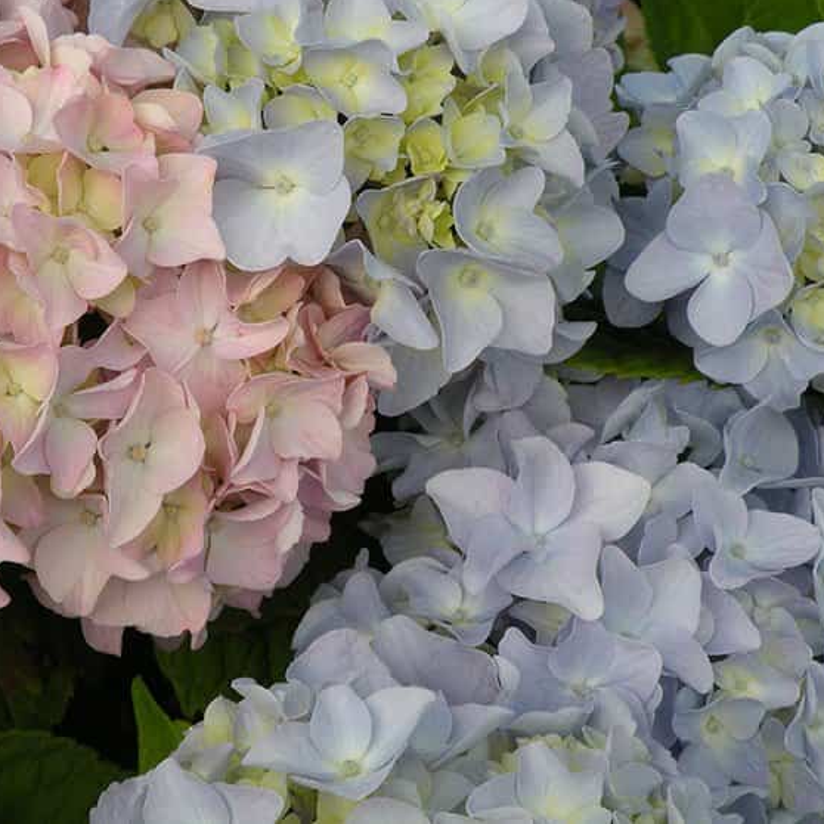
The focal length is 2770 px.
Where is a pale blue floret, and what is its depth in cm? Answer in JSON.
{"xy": [715, 260], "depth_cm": 65.1}
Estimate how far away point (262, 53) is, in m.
0.614
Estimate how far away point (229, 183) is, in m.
0.608
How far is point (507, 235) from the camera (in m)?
0.622
